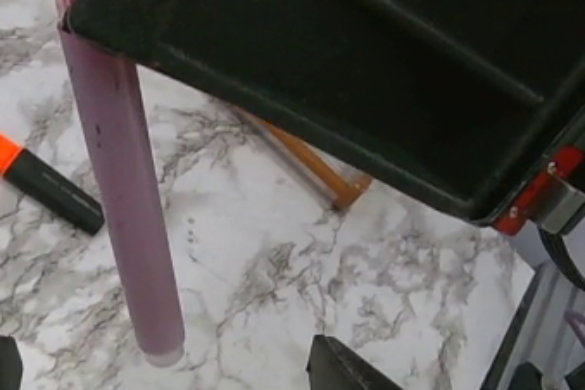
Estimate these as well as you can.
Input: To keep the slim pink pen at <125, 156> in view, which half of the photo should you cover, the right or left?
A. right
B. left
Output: A
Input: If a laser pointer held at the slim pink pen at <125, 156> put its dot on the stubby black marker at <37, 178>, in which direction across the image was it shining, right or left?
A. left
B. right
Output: A
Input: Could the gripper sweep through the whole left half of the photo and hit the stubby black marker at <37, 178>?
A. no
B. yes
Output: B
